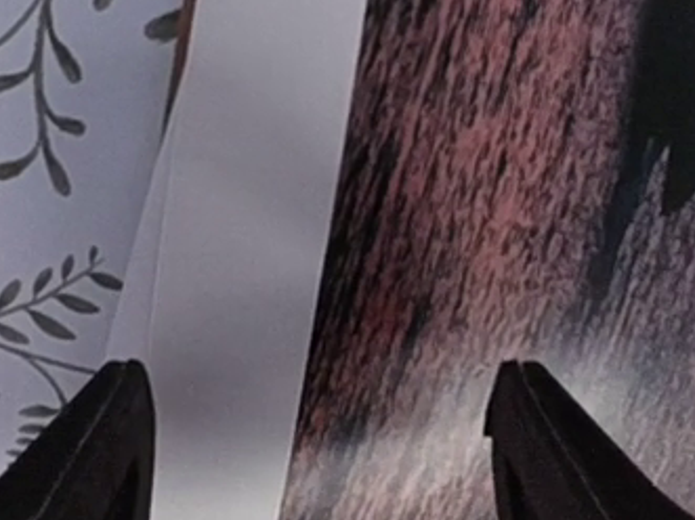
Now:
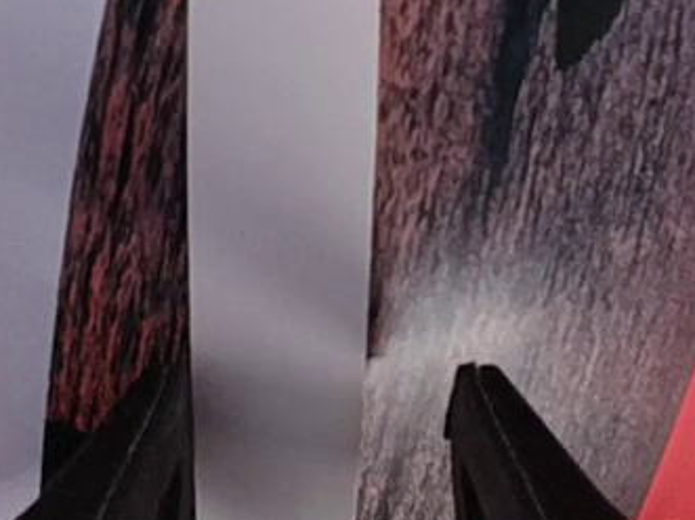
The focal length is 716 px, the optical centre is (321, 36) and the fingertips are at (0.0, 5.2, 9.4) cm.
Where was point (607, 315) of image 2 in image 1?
[679, 432]
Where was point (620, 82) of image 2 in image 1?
out of view
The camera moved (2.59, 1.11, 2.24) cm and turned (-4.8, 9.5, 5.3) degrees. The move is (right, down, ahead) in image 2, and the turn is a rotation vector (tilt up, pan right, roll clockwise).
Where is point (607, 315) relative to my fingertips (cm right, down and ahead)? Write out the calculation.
In image 1: (679, 432)
Lens distortion: too large to triangulate
Depth ~ 12.4 cm
Right of the camera ~ 5.5 cm
Down from the camera ~ 5.4 cm
From the fingertips = (right, down, depth) - fingertips = (5.5, 5.4, 12.4) - (0.0, 5.2, 9.4) = (5.5, 0.2, 3.0) cm
Between the fingers? no
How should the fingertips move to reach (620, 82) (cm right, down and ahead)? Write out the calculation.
In image 1: out of view, so can't triangulate
Depth ~ 12.0 cm
Right of the camera ~ 5.3 cm
Down from the camera ~ 0.8 cm
From the fingertips = (right, down, depth) - fingertips = (5.3, 0.8, 12.0) - (0.0, 5.2, 9.4) = (5.3, -4.4, 2.6) cm
Between the fingers? no
